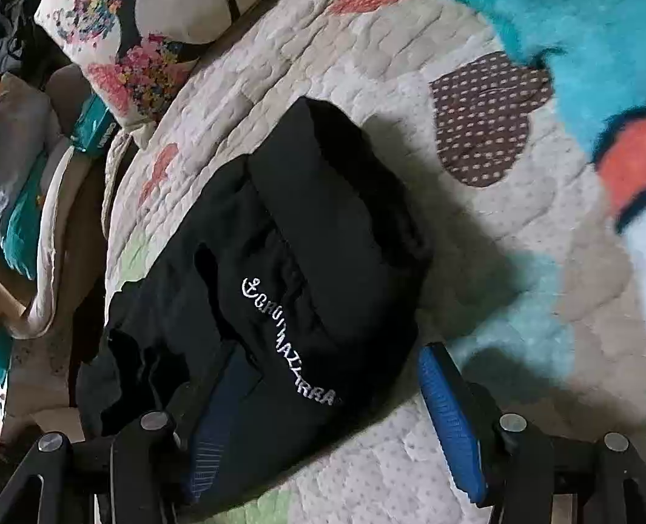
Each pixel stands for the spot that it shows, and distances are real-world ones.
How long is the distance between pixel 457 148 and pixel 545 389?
11.1 cm

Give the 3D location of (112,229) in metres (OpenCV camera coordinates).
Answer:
(-0.321, -0.048, 0.505)

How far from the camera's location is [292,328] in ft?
0.480

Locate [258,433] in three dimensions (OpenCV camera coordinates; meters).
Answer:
(-0.030, 0.079, 0.157)

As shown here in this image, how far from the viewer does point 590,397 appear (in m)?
0.095

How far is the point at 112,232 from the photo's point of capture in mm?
497

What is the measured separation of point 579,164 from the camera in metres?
0.117

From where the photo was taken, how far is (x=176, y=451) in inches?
2.85

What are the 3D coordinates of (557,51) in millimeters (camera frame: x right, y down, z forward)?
(90, -81, 106)

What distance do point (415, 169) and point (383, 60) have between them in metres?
0.089

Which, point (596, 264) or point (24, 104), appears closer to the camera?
point (596, 264)

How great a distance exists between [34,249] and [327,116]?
77.4 centimetres

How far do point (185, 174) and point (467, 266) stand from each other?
290 millimetres

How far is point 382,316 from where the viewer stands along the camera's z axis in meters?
0.130

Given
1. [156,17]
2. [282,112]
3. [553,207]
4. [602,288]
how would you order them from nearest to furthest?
[602,288], [553,207], [282,112], [156,17]

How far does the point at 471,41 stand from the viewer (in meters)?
0.166

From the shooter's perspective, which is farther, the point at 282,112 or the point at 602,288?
the point at 282,112

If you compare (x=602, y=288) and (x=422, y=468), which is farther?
(x=422, y=468)

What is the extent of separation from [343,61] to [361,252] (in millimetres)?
169

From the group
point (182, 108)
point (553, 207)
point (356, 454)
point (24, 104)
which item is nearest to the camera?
point (553, 207)

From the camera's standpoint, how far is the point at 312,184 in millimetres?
154

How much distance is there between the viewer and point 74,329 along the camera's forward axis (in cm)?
114.7

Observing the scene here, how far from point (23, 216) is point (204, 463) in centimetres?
82.3
